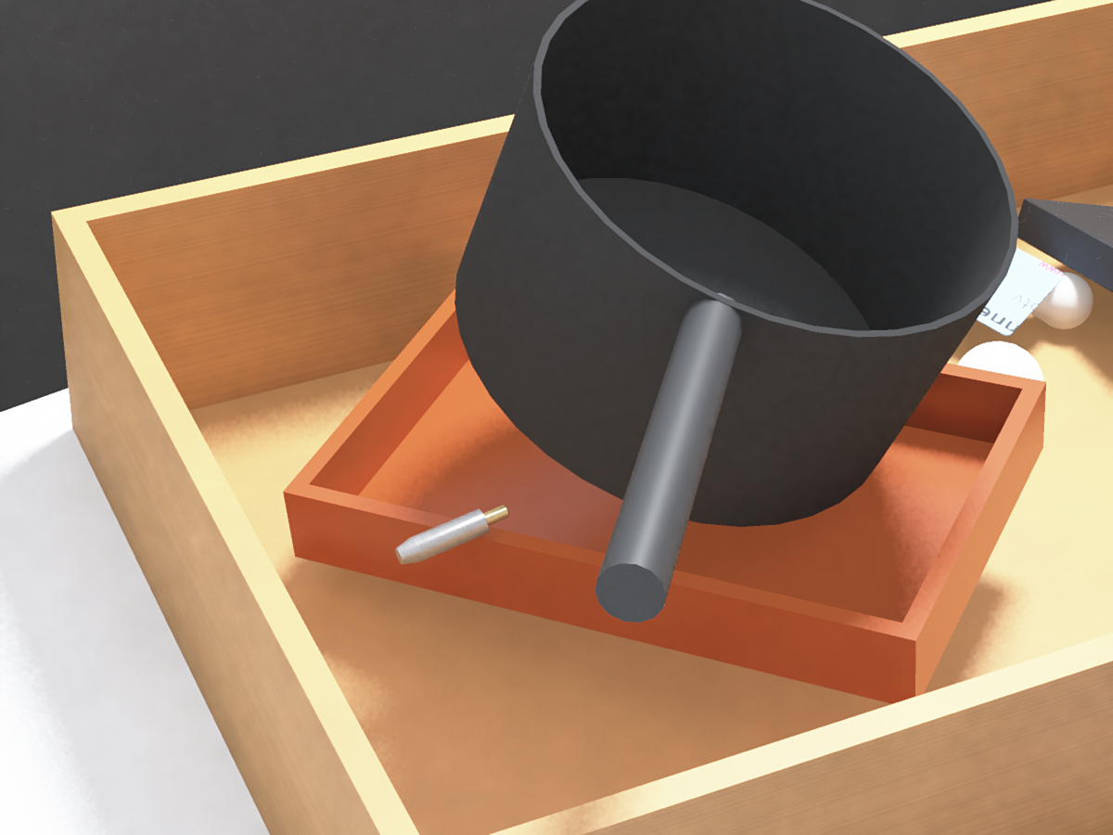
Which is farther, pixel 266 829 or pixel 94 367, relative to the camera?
pixel 94 367

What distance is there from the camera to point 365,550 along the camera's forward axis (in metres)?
1.022

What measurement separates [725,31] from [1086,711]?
32.5 centimetres

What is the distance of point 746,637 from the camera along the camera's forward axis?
3.135 ft

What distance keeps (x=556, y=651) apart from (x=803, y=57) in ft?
0.885

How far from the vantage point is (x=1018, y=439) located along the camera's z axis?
3.325ft

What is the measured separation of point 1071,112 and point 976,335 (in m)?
0.145

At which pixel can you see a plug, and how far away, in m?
(449,534), 0.978 m

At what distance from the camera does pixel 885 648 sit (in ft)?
3.042

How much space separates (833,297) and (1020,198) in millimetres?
263

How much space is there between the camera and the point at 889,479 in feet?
3.439

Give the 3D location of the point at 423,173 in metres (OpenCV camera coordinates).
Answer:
(-0.060, -0.110, 1.116)

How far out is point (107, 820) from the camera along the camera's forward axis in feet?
3.128

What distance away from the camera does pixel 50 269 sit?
1404 mm

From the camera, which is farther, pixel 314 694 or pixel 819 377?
pixel 819 377

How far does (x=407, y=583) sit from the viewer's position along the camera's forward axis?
40.24 inches

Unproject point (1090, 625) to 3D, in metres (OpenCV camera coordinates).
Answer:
(0.229, 0.089, 1.061)

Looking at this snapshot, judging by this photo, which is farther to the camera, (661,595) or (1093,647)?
(1093,647)
